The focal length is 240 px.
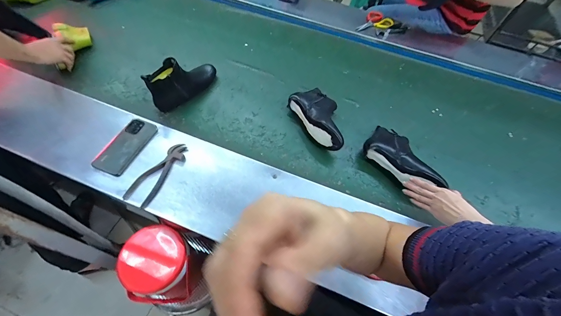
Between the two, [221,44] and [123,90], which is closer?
[123,90]

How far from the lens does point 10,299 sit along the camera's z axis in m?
1.066

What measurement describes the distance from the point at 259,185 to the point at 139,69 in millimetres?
621

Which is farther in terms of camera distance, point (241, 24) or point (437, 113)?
point (241, 24)

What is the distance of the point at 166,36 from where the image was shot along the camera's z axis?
973mm

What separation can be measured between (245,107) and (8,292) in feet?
4.382

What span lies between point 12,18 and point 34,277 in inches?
41.49

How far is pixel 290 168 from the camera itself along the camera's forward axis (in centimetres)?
69.5

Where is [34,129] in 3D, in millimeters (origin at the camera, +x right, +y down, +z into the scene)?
(-685, -80, 680)

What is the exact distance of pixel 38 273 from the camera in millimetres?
1081

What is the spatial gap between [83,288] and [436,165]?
153.2cm

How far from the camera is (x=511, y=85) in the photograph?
94.8 centimetres

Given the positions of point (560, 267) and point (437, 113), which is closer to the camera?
point (560, 267)

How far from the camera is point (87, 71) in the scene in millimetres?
848

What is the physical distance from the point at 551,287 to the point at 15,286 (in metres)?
1.681

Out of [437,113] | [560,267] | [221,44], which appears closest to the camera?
[560,267]

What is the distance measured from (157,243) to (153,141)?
0.270m

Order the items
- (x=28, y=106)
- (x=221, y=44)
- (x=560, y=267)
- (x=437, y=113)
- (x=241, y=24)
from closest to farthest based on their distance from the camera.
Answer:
(x=560, y=267), (x=28, y=106), (x=437, y=113), (x=221, y=44), (x=241, y=24)

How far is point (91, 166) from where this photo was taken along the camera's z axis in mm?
621

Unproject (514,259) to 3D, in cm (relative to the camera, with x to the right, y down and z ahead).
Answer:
(17.8, 7.7, 18.6)

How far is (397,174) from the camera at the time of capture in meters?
0.680

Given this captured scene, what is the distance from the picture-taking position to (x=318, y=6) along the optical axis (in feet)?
4.070

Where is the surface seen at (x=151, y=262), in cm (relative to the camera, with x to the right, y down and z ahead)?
(-29.4, 23.8, 55.6)
